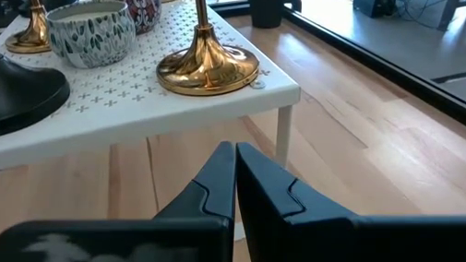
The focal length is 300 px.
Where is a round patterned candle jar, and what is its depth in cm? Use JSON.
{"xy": [90, 26], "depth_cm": 19.4}
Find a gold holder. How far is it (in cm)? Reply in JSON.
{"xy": [29, 41], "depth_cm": 25.6}
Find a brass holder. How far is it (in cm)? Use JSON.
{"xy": [209, 68], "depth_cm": 17.4}
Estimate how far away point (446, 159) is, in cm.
31.1
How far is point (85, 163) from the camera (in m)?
0.333
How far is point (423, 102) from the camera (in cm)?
39.5
